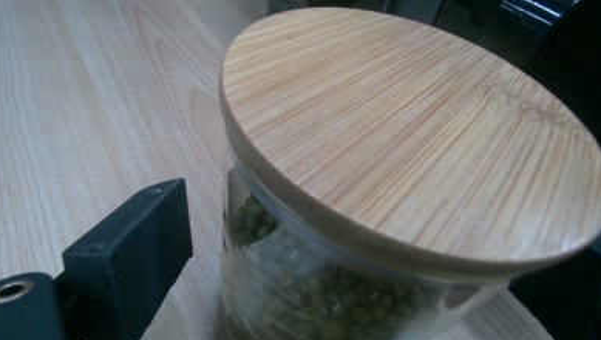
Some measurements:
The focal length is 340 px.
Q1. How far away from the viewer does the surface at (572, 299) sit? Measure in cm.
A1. about 6.2 cm

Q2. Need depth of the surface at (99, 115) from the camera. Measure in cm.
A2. about 17.5 cm

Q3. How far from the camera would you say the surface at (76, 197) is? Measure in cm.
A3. about 13.9 cm

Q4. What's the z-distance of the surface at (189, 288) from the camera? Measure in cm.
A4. about 12.1 cm

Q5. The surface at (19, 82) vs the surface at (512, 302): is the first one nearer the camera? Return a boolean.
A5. false

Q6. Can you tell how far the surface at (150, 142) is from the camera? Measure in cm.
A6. about 16.7 cm

